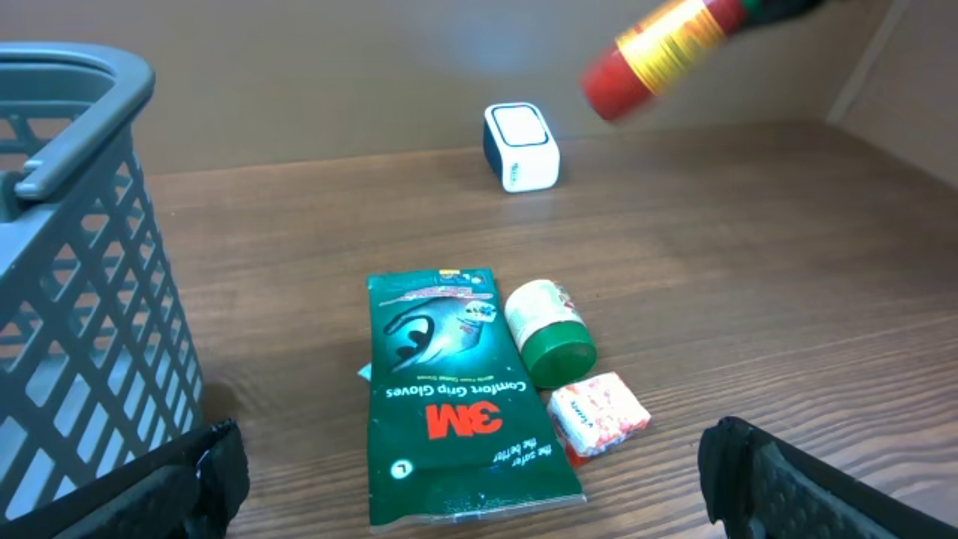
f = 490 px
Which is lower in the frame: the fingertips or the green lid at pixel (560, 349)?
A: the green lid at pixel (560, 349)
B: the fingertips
B
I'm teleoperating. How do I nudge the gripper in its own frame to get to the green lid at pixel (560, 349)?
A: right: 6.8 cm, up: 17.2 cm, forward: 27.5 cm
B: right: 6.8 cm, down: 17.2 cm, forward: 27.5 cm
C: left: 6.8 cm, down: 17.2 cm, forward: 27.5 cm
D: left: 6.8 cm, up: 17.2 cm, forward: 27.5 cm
B
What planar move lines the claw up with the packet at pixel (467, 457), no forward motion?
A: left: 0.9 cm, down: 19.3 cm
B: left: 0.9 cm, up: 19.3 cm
A
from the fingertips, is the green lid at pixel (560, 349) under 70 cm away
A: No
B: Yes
B
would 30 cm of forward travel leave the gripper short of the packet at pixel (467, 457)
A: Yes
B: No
B
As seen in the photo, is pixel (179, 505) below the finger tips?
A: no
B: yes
B
